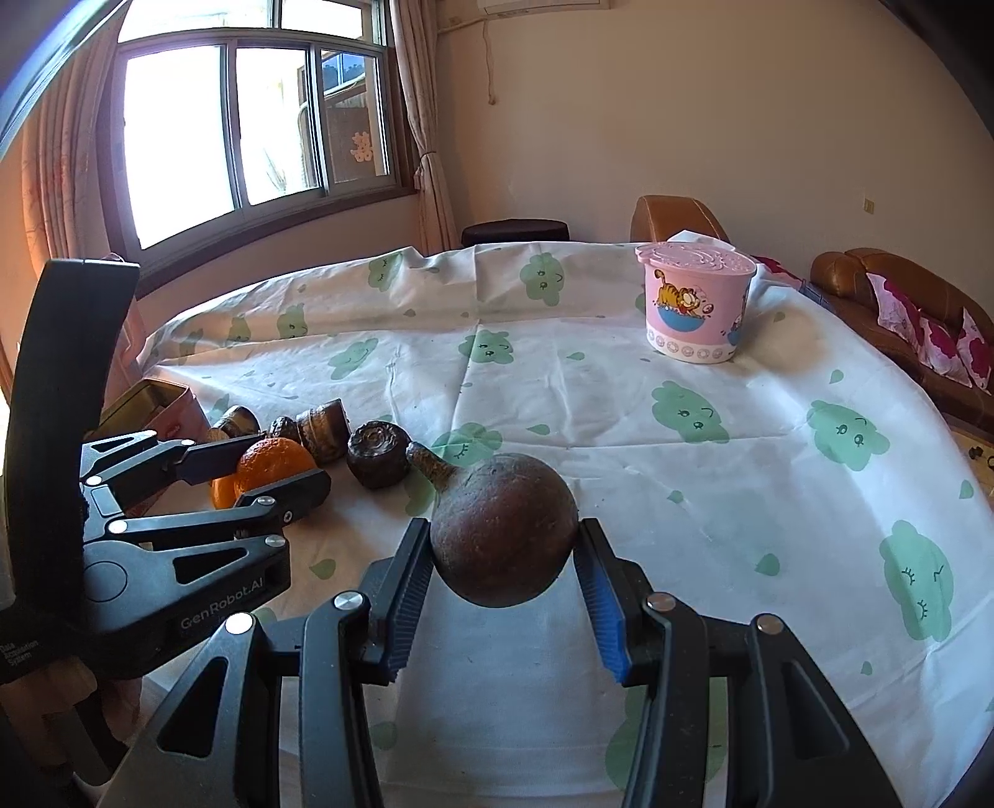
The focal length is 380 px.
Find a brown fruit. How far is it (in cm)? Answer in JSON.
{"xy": [505, 517], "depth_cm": 9.6}
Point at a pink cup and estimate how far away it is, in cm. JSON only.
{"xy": [695, 284], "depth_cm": 23.9}
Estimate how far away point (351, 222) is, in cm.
159.8
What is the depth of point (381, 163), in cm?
179.0
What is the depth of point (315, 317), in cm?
37.6
